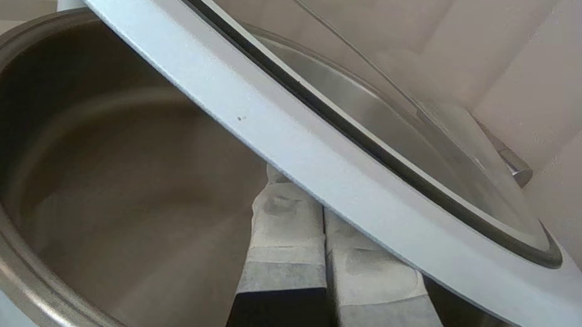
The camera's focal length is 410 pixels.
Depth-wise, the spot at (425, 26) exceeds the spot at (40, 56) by 18.3 cm.
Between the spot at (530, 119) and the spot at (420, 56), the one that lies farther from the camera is the spot at (420, 56).
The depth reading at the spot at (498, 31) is 36.3 cm.
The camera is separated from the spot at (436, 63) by 40.4 cm.
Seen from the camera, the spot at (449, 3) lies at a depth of 38.9 cm.
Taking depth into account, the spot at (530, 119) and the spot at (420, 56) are 12.1 cm apart.
